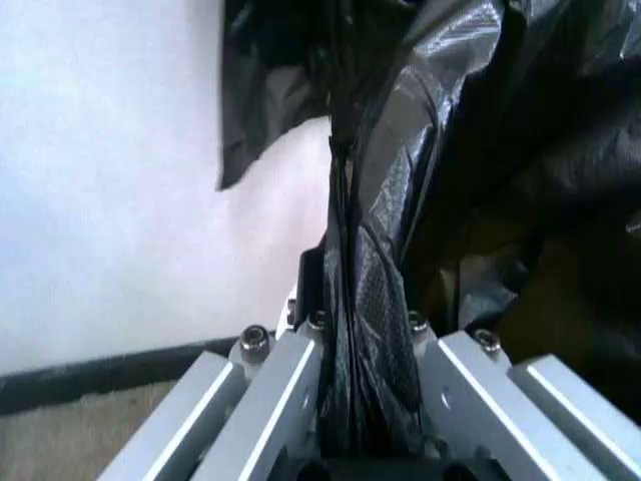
Q1. How far do you reckon the spot at (311, 174) is from the spot at (262, 289)? Give it in cm.
A1. 14.4 centimetres

Q2. What's the camera's distance to the spot at (231, 270)? Give it in cm.
A2. 41.1 centimetres

Q3. How far is the spot at (156, 118) from where the picture was taken? Give it in cm.
A3. 29.6 centimetres

Q4. Report the depth value at the spot at (311, 174). Give it in cm.
A4. 37.6 centimetres

Q5. In this picture, how far from the camera is the spot at (269, 205)? Give it in cm.
A5. 38.1 centimetres

Q6. I'm trying to tell which is farther from the camera, the spot at (262, 289) or the spot at (313, 136).
A6. the spot at (262, 289)

Q7. More than 20 centimetres between the camera and the spot at (16, 250)? Yes or no?
A7. yes

Q8. Estimate how far the spot at (16, 250) lies from the spot at (313, 136) in the physical scene. Give it in cm.
A8. 31.3 centimetres

